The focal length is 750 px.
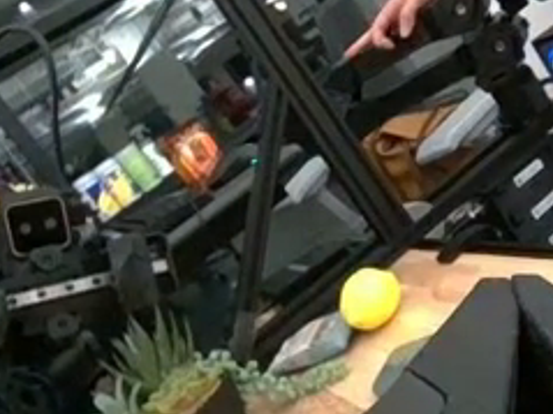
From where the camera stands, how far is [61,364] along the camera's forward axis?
623 millimetres

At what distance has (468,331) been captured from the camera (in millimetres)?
83

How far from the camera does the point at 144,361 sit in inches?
26.72

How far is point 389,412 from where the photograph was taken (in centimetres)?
6.6

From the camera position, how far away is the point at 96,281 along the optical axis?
0.62 m

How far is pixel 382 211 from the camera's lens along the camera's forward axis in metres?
0.81

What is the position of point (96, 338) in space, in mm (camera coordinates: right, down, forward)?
(-138, 104, 633)

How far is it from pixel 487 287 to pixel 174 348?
0.62m

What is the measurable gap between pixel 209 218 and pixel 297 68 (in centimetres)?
32.5

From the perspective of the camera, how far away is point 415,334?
0.62 metres

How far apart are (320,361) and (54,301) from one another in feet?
0.77

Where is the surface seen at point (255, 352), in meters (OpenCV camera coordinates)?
(-0.017, 0.147, 0.778)

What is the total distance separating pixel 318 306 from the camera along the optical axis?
806 millimetres

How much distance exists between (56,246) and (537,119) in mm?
550

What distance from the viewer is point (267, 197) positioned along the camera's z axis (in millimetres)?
775

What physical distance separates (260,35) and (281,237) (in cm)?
24.0

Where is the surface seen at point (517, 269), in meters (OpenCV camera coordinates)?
(0.198, 0.052, 0.597)
